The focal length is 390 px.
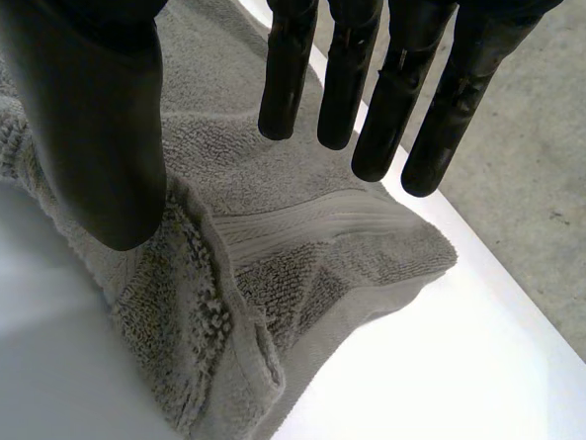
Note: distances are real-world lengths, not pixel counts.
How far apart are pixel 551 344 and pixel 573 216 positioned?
0.189 m

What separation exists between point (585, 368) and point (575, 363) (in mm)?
40

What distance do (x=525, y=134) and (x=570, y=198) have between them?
0.113 m

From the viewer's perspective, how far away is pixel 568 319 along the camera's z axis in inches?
23.04

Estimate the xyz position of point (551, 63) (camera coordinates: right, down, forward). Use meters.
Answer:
(0.374, -0.226, 0.558)

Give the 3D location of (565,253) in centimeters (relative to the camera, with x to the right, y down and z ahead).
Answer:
(40.5, 5.0, 57.7)

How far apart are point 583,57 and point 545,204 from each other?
0.682 ft

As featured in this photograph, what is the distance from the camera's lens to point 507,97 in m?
0.593

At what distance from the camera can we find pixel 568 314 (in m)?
0.584

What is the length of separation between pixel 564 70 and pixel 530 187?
17.0 cm

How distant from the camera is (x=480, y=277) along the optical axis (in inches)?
20.03

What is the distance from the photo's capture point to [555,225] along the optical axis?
0.580m

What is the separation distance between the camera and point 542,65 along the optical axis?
0.564 metres

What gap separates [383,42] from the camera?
679mm

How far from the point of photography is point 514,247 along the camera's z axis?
0.613 metres

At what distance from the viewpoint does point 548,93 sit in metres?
0.564

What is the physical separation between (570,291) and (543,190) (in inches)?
6.13

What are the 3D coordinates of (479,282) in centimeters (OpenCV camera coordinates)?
(23.6, 7.9, 49.3)
